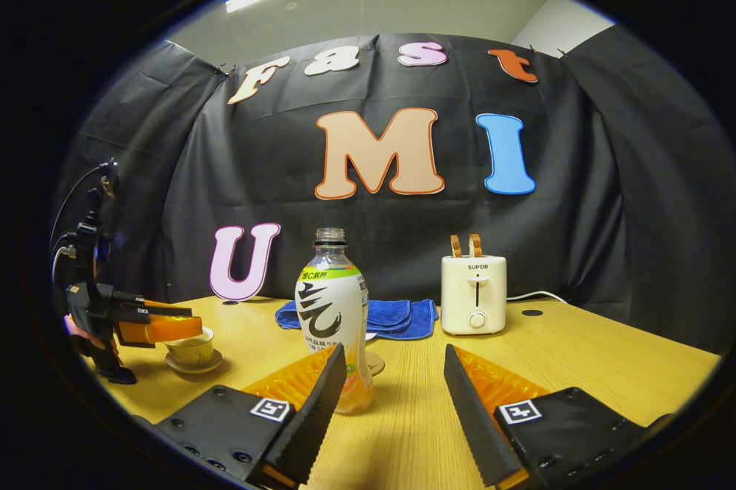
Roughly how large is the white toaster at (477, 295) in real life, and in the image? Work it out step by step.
Real size ≈ 11.5 cm
Endpoints: (441, 295), (506, 295)
Size in pixels = 506 − 441 = 65 px
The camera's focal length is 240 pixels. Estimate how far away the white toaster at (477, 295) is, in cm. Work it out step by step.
Depth = focal length × real size ÷ size in pixels = 240 × 11.5 ÷ 65 = 42.5 cm
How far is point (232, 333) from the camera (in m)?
0.356
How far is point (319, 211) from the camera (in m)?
0.674
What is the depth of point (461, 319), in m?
0.394
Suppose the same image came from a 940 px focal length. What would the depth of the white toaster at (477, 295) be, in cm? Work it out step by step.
Depth = focal length × real size ÷ size in pixels = 940 × 11.5 ÷ 65 = 166.3 cm
